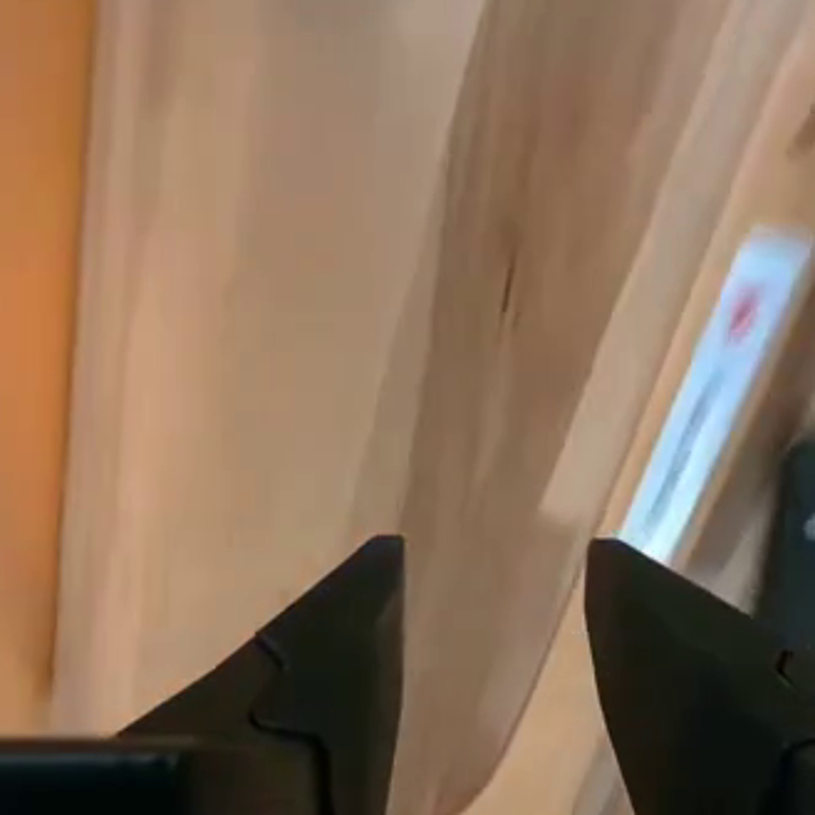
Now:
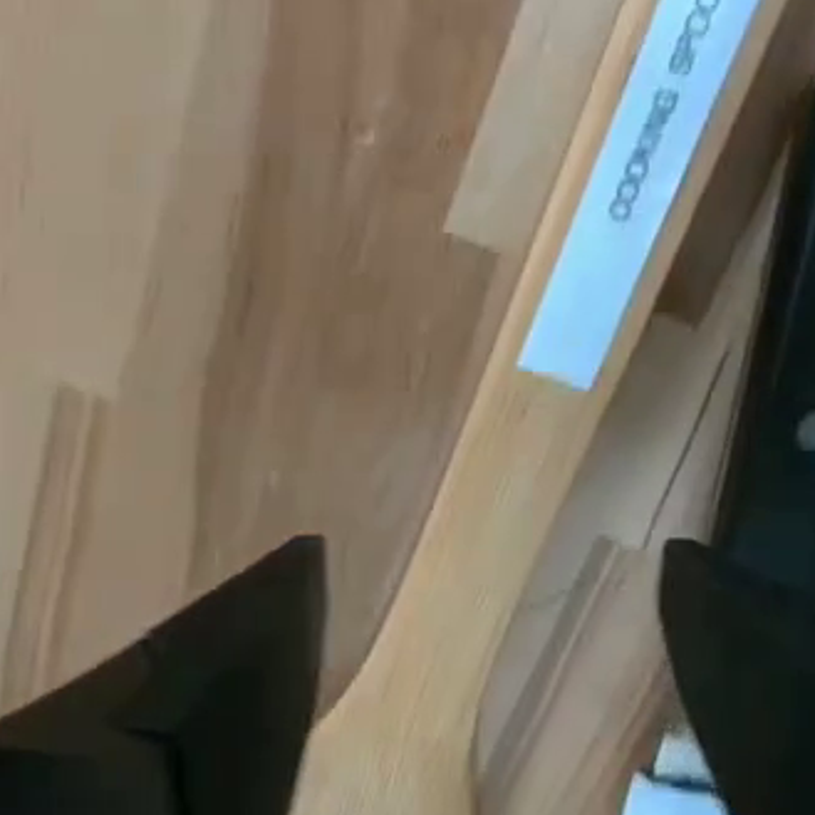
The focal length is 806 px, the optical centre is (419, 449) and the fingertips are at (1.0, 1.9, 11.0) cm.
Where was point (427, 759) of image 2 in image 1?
out of view
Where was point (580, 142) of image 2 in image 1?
[632, 461]
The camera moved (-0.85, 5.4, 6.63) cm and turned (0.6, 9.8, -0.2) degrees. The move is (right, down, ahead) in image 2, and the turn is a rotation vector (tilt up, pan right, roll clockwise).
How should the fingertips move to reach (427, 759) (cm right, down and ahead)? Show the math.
Same point in image 1: out of view, so can't triangulate
Estimated depth ≈ 13.3 cm
Right of the camera = (x - centre x) · depth / focal length = (427 - 419) · 13.3 / 806 = 0.1 cm
Down from the camera = (y - centre y) · depth / focal length = (759 - 449) · 13.3 / 806 = 5.1 cm
From the fingertips = (right, down, depth) - fingertips = (0.1, 5.1, 13.3) - (1.0, 1.9, 11.0) = (-0.9, 3.2, 2.3) cm
Between the fingers? no
